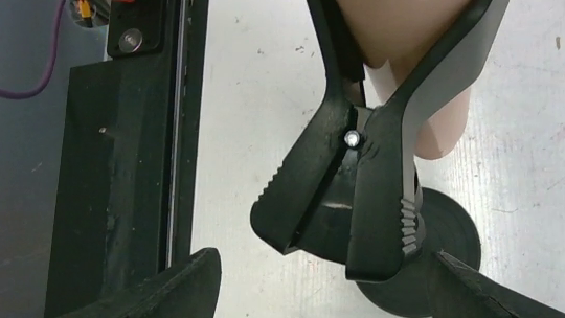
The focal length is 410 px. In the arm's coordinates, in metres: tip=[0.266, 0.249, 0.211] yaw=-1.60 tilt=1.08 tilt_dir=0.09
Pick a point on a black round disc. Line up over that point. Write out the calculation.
Black round disc: pixel (452, 232)
Where the gripper would land: (322, 261)
Gap right in the picture: about 0.059 m
Gap up in the picture: about 0.037 m
Picture right, in the arm's axes = (cos(yaw), sin(yaw)) = (cos(-1.60), sin(-1.60)) = (-0.029, -1.000)
Picture up, in the arm's axes = (-sin(yaw), cos(yaw)) = (1.000, -0.029)
Move = gap right * picture right + gap up * picture up = 0.059 * (-0.029, -1.000) + 0.037 * (1.000, -0.029) = (0.035, -0.060) m
New position = tip + move = (0.266, 0.249) + (0.035, -0.060) = (0.301, 0.189) m
Length of the move = sqrt(0.035^2 + (-0.060)^2) = 0.069 m
Lined up before the move (within 0.02 m)? 0.069 >= 0.02, so no
